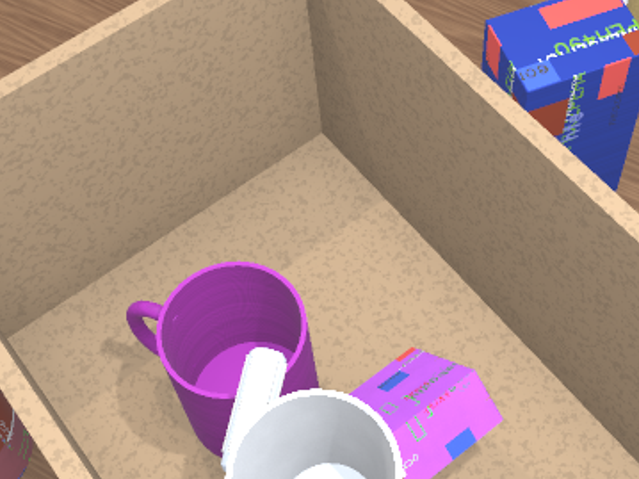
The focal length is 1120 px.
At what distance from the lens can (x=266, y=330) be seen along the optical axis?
2.499ft

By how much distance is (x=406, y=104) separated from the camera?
69.9cm

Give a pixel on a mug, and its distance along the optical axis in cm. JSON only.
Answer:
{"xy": [221, 339], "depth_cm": 76.3}

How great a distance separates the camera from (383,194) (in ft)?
2.733

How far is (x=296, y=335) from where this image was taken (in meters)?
0.737

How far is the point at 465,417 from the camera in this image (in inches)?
26.15

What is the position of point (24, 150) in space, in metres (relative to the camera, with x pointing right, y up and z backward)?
(-0.175, 0.053, -0.672)

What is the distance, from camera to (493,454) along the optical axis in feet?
2.398

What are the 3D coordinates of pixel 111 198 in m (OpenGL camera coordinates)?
(-0.139, 0.028, -0.759)

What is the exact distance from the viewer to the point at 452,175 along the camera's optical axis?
703mm

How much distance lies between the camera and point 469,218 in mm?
721
